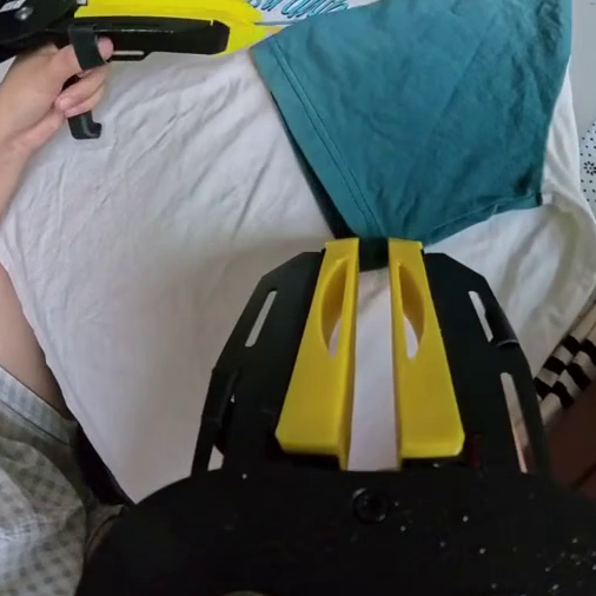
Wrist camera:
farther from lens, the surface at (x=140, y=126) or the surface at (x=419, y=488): the surface at (x=140, y=126)
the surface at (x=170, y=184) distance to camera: 11.7 inches
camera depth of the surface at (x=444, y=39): 9.1 inches
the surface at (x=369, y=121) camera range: 9.7 inches
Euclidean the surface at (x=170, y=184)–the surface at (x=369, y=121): 7.6 inches
